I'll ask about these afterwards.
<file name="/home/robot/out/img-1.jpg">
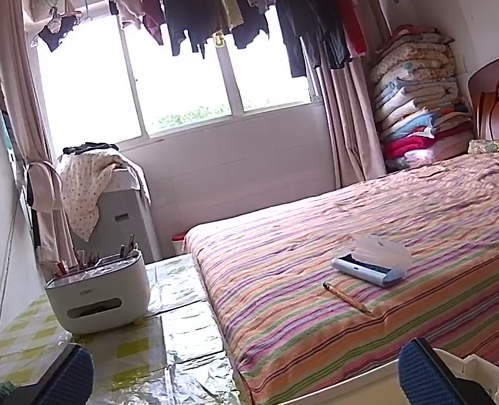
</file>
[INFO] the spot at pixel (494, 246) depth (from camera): 59.2 cm
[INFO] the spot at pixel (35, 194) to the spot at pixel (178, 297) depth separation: 87.8 cm
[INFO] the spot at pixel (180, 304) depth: 74.6 cm
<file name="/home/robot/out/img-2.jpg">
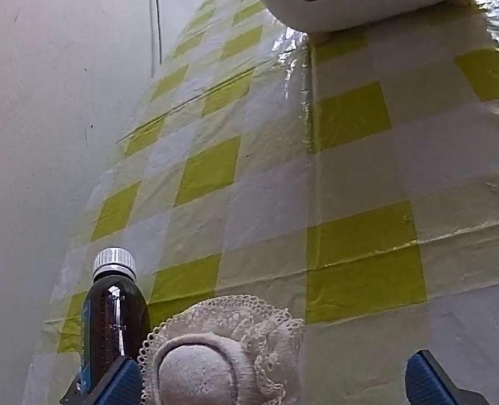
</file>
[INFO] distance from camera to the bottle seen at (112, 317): 19.0 cm
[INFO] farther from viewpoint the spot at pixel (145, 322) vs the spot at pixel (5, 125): the spot at pixel (5, 125)
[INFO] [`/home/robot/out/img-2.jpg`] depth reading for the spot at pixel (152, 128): 41.3 cm
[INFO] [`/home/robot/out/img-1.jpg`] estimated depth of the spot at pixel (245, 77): 309.4 cm
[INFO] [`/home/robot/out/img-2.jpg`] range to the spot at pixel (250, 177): 25.3 cm
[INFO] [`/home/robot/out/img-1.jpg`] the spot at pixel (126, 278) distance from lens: 66.6 cm
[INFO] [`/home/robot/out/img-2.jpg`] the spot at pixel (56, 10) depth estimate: 66.3 cm
